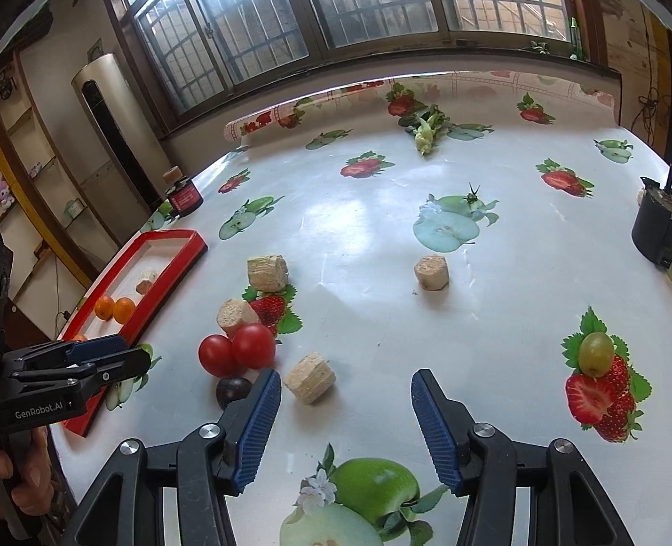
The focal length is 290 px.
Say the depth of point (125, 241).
Close to 1817 mm.
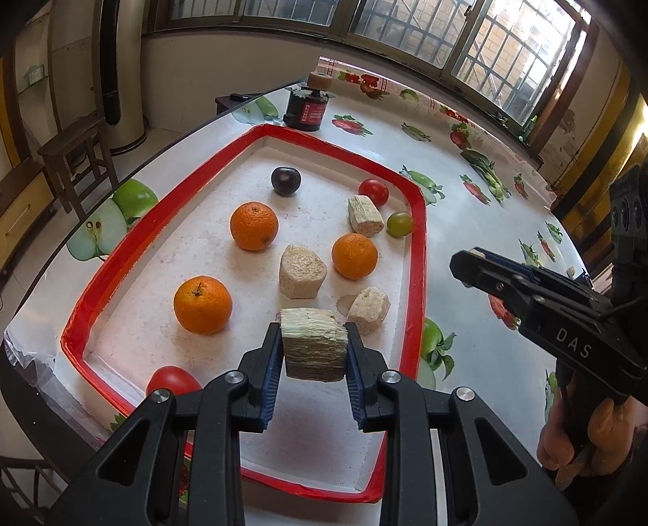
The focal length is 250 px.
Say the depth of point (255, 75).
Close to 1143 mm.
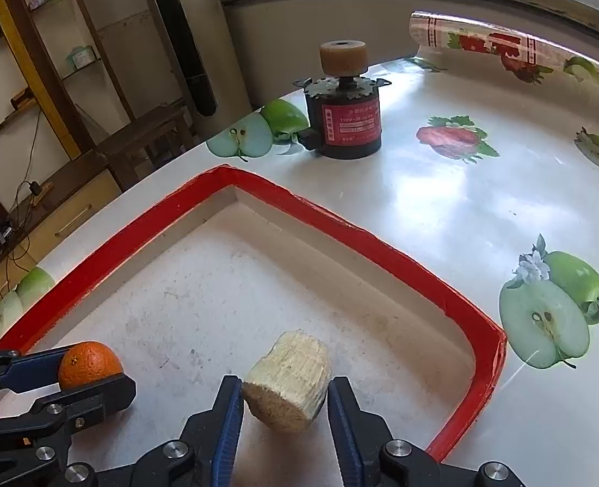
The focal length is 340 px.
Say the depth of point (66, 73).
Close to 1329 mm.
